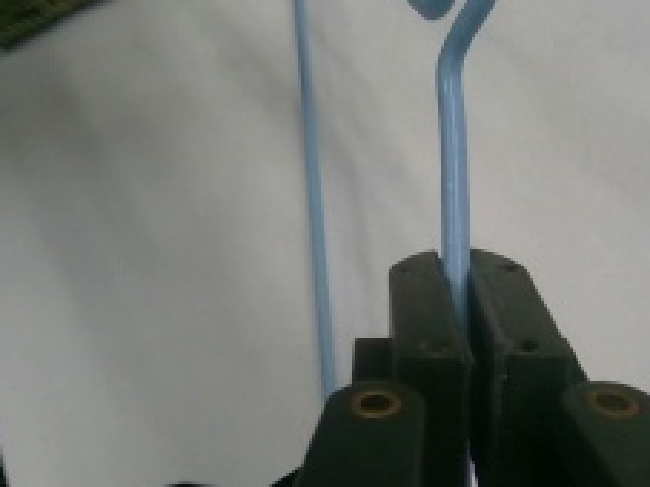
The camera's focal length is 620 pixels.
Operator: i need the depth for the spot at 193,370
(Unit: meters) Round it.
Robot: 0.21 meters
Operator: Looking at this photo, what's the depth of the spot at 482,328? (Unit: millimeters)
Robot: 86 millimeters
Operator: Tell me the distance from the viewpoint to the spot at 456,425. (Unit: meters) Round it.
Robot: 0.08 meters
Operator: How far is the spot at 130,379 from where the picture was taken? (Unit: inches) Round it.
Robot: 8 inches
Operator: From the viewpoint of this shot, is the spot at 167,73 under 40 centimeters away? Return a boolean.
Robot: true
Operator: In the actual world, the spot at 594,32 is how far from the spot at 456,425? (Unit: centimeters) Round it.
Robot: 20 centimeters
